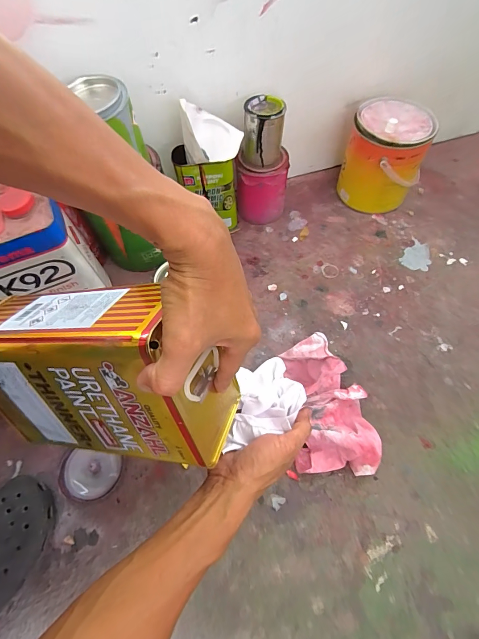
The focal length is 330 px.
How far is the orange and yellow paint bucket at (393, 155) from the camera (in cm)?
71.5
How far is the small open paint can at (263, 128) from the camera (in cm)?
62.3
